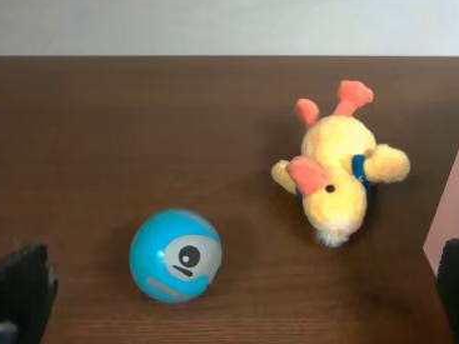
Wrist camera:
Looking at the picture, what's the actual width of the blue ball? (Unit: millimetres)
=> 55
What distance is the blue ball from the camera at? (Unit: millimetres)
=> 240
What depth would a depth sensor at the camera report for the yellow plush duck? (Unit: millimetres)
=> 327
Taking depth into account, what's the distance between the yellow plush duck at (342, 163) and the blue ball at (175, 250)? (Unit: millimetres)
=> 152
